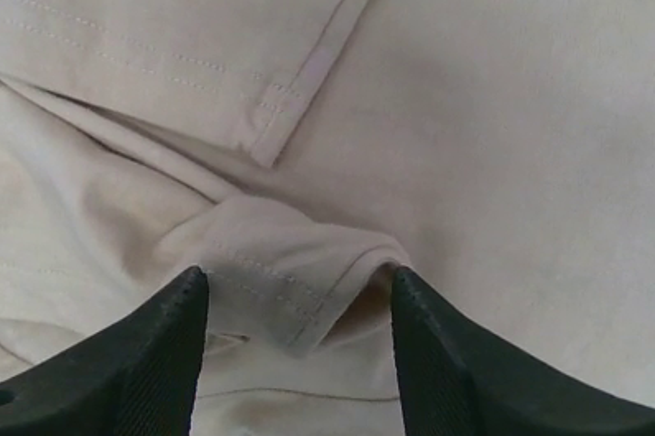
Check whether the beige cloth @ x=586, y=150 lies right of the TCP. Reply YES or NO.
YES

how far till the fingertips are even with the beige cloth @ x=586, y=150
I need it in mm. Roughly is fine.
42 mm

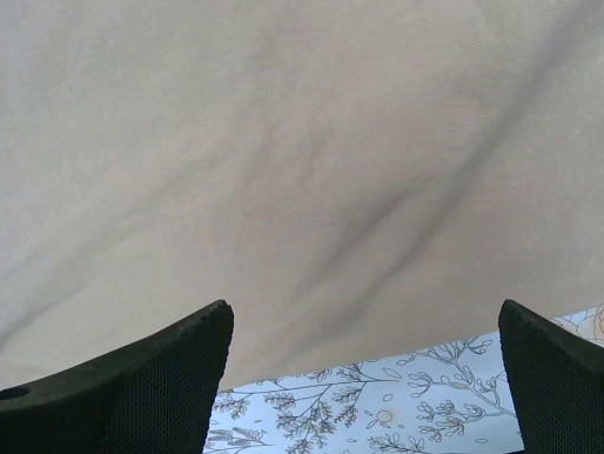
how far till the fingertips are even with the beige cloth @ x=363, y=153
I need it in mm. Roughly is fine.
91 mm

